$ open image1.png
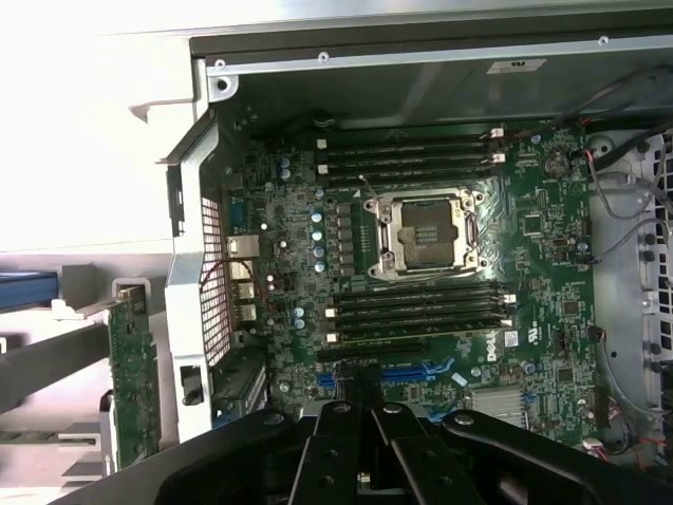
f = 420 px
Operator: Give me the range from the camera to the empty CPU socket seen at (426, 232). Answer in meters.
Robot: about 0.349 m
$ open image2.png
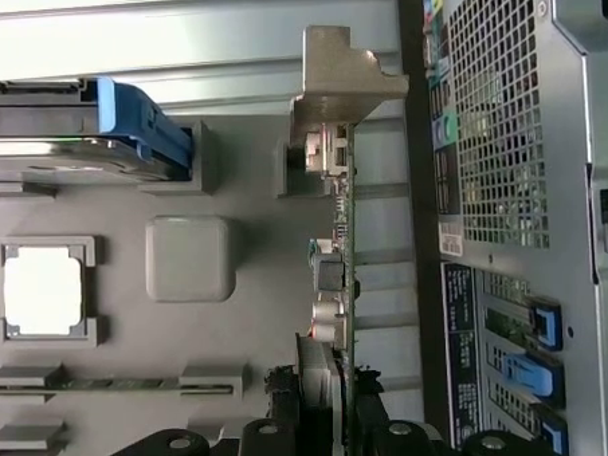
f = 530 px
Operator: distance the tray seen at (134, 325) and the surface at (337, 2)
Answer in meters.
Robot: about 0.229 m
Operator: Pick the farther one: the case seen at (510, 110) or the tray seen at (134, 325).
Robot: the tray
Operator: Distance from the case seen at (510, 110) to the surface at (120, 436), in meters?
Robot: about 0.278 m
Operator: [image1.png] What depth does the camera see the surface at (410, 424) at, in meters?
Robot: about 0.103 m
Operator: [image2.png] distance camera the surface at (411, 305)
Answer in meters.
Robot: about 0.325 m
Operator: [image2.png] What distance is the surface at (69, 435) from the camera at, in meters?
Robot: about 0.312 m
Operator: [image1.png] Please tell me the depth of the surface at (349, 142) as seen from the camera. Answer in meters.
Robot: about 0.343 m
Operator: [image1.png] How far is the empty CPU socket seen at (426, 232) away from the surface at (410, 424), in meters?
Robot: about 0.259 m
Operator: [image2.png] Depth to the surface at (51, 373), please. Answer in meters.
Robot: about 0.297 m
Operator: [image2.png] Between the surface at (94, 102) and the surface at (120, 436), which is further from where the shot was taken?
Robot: the surface at (120, 436)
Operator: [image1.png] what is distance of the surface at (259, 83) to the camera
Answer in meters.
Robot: about 0.214 m
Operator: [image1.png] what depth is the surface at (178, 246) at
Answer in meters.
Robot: about 0.215 m
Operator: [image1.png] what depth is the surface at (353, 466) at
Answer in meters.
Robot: about 0.081 m
